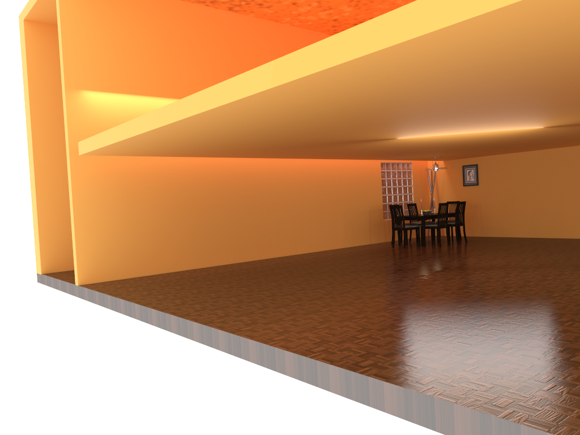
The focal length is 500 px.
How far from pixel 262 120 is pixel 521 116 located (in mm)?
2709

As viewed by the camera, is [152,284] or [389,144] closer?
[152,284]

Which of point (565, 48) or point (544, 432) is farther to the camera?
point (565, 48)

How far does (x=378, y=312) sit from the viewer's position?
13.9ft

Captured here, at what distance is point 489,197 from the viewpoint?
10.6 m

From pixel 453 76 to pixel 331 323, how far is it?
2025mm

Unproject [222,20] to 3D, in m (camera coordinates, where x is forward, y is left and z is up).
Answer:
(8.28, 1.12, 3.25)

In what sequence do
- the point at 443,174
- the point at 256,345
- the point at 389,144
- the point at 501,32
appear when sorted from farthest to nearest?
the point at 443,174 → the point at 389,144 → the point at 256,345 → the point at 501,32

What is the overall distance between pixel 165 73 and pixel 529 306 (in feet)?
19.6

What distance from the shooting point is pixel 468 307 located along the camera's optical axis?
13.9 ft

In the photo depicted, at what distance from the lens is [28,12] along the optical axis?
7.98 meters

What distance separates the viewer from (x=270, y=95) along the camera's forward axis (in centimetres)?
347

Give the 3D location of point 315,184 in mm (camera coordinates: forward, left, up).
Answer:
(9545, -490, 619)

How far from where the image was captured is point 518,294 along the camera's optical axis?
467 cm

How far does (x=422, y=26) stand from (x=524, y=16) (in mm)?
430

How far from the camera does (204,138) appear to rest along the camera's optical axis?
17.9 feet

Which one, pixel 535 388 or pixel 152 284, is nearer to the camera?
pixel 535 388

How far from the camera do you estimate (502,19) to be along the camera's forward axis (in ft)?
7.16

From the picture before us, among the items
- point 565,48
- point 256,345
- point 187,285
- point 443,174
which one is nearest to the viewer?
point 565,48

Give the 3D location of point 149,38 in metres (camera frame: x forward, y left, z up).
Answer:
(7.48, 2.10, 2.67)

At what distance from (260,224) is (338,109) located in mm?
4784

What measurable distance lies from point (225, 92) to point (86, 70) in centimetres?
413

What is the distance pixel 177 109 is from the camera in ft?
14.0
